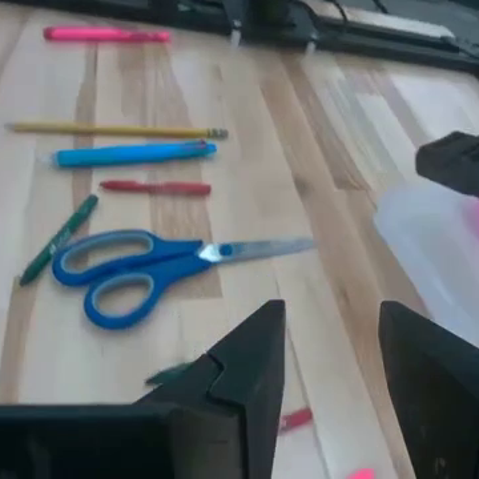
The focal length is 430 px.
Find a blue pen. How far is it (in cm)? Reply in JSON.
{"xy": [156, 152], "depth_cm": 37.6}
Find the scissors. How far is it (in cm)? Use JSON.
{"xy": [174, 260], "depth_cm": 31.0}
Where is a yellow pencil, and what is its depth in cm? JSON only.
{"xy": [29, 127], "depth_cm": 36.5}
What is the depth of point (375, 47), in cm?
64.8
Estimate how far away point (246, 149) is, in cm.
42.8
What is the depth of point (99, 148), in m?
0.359
